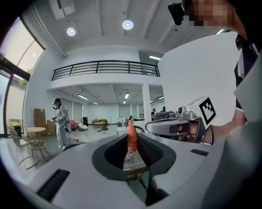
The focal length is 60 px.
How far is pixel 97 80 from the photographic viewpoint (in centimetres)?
214.8

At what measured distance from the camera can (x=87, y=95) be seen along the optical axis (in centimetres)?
398.6

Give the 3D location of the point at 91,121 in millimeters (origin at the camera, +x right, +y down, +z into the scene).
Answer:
(-4305, 1897, 5869)

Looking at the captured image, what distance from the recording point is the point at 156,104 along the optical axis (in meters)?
6.000

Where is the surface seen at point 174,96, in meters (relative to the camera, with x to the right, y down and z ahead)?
(1.609, -0.285, 2.008)

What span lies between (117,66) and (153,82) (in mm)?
1761

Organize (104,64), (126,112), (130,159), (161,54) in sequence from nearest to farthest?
1. (130,159)
2. (104,64)
3. (161,54)
4. (126,112)

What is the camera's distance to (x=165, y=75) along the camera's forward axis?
2381 mm

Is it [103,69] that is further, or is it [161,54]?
[161,54]

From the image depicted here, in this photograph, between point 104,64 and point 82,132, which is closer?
point 104,64

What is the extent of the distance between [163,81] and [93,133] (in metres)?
5.062

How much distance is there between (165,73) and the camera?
2.367 metres

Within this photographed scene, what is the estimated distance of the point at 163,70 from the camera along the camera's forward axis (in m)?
2.431

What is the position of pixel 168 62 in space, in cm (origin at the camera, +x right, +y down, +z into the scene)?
(155.0, -176.1, 207.4)

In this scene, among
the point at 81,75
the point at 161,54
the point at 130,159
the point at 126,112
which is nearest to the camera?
the point at 130,159

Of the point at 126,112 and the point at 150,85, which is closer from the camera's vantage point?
the point at 150,85

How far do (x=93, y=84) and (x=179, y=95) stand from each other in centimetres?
328.2

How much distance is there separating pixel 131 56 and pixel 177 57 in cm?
230.3

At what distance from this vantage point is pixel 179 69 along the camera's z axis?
1.650 meters

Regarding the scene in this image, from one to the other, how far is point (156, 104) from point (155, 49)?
4737 millimetres

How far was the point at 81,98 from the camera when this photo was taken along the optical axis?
181.20 inches

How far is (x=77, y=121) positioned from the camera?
453.9 centimetres

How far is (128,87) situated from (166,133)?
3.387 metres
